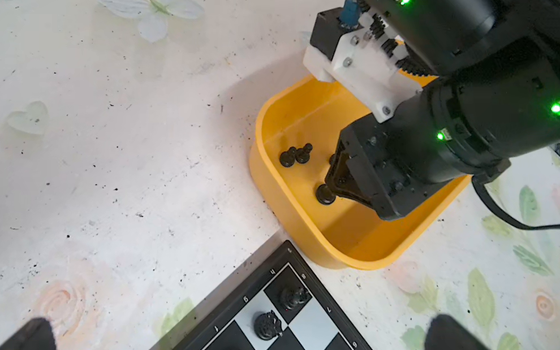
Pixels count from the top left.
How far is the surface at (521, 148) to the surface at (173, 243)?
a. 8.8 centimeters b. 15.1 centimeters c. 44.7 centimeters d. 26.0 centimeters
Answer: d.
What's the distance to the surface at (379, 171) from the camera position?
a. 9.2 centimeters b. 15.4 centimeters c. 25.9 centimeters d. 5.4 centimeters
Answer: c.
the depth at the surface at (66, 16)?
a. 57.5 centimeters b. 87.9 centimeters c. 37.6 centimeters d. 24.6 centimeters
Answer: c.
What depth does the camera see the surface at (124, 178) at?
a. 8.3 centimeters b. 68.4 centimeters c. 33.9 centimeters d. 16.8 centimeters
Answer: c.
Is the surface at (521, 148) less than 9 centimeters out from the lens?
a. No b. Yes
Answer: a.
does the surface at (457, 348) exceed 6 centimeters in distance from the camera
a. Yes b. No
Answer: a.
